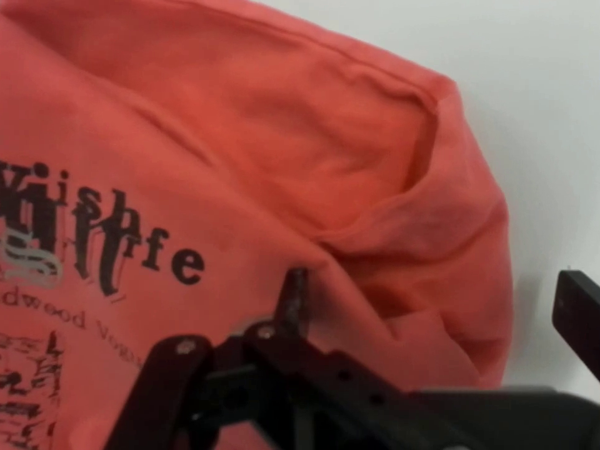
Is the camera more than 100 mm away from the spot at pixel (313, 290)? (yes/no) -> Yes.
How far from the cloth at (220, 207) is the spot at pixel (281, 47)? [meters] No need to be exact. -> Estimated: 0.06 m.
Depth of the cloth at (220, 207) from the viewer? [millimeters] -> The cloth at (220, 207) sits about 166 mm away.
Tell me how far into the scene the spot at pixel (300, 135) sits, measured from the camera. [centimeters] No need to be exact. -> 18 cm.
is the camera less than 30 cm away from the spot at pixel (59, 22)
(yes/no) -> Yes.
